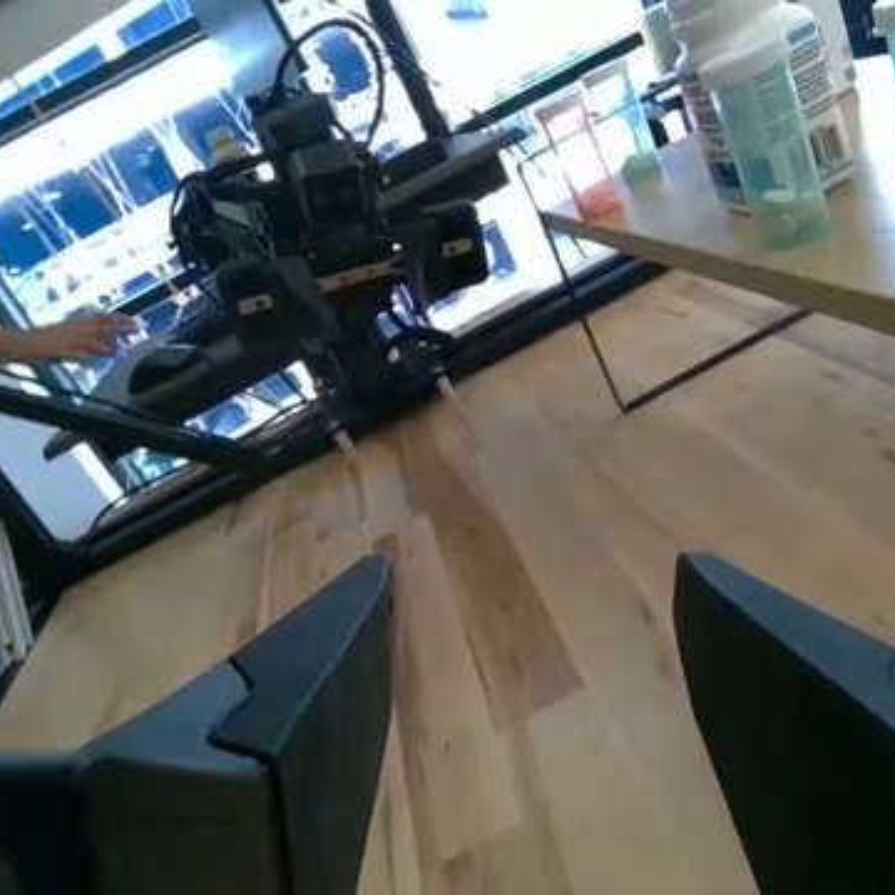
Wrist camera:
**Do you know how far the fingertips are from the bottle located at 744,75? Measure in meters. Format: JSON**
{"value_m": 0.226}

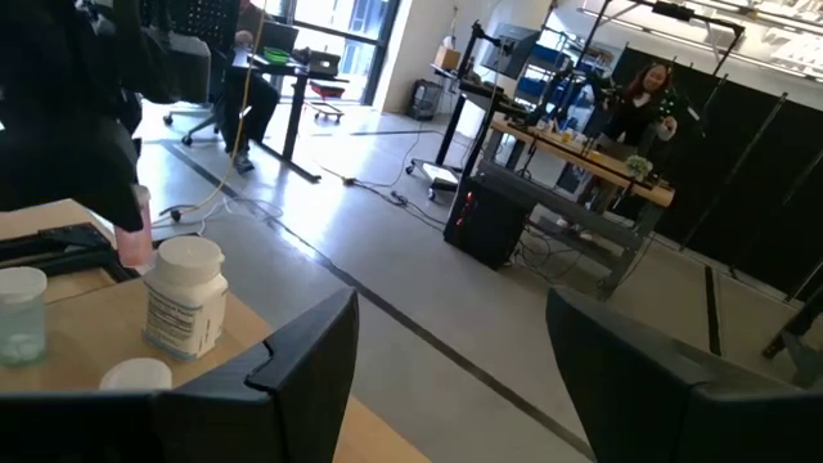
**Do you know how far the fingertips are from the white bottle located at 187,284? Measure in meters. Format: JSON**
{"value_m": 0.242}

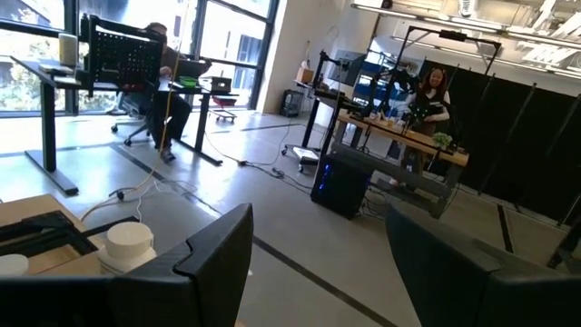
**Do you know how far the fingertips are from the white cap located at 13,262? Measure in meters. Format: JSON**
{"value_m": 0.300}

